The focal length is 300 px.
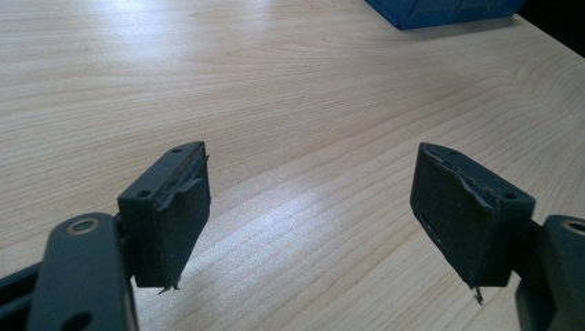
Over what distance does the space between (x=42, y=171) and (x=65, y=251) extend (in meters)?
0.11

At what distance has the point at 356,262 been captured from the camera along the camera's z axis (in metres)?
0.15

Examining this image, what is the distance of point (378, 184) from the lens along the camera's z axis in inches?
7.41

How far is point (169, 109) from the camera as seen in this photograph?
0.602 ft

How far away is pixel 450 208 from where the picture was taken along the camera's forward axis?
0.280ft

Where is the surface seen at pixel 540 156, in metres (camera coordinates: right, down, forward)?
(0.206, -0.008, 0.247)

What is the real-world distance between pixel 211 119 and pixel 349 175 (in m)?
0.09

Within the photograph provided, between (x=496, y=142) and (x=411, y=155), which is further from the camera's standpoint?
(x=496, y=142)

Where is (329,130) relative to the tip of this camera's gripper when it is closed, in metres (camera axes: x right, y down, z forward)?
(0.020, -0.020, 0.098)

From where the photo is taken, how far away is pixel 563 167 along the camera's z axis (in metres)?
0.25

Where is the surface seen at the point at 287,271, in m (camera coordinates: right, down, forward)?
(-0.002, 0.050, 0.143)

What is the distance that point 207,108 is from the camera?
19.2cm

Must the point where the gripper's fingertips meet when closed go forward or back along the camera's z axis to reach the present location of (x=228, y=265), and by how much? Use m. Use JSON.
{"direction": "forward", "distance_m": 0.031}

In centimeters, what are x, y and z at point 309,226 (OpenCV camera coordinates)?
(0.9, 3.3, 16.0)

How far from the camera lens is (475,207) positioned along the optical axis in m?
0.07

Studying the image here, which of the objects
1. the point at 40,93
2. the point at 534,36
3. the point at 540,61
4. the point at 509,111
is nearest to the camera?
the point at 40,93

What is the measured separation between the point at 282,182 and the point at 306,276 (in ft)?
0.17

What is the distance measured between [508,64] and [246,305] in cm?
38.2

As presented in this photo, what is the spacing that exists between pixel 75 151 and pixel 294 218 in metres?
0.12

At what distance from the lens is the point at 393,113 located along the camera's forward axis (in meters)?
0.23

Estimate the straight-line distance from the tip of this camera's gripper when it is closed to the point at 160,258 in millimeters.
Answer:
57

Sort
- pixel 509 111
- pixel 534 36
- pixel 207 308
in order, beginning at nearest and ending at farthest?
1. pixel 207 308
2. pixel 509 111
3. pixel 534 36

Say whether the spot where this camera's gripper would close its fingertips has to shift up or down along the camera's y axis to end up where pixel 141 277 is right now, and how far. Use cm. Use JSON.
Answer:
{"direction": "down", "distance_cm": 3.3}

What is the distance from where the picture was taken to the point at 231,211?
0.507 feet

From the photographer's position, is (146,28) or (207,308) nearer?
(207,308)

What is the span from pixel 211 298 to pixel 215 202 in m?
0.05

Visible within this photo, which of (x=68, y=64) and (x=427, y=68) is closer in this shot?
(x=68, y=64)
